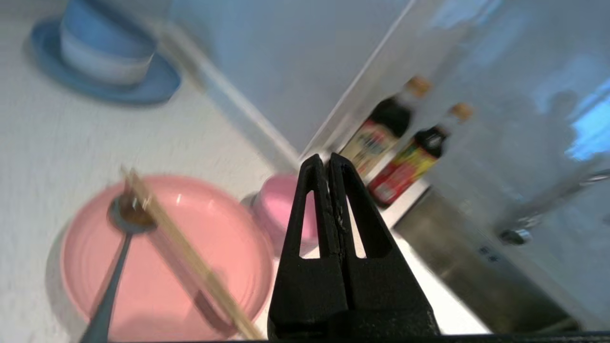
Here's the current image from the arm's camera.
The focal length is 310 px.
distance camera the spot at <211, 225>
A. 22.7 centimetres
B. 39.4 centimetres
B. 39.4 centimetres
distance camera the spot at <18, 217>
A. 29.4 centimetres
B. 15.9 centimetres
A. 29.4 centimetres
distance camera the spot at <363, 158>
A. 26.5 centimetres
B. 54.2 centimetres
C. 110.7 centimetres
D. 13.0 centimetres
B. 54.2 centimetres
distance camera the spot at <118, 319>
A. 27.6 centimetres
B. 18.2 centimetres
A. 27.6 centimetres
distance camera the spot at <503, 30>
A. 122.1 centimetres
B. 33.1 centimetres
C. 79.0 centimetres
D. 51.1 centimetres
C. 79.0 centimetres
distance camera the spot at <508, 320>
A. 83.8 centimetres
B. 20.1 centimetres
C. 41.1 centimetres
A. 83.8 centimetres
